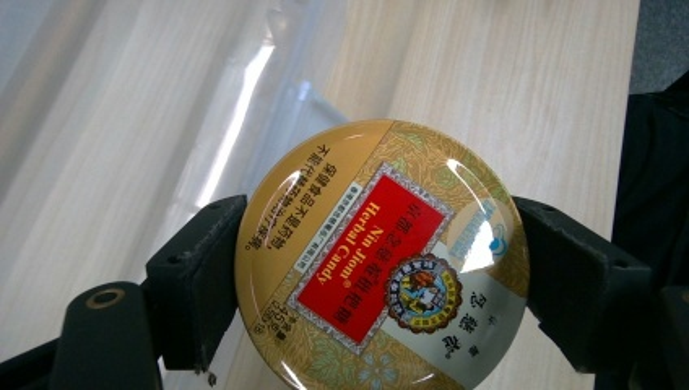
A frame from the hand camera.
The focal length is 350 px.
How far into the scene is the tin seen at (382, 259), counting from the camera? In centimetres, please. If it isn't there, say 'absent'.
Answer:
7.8 cm
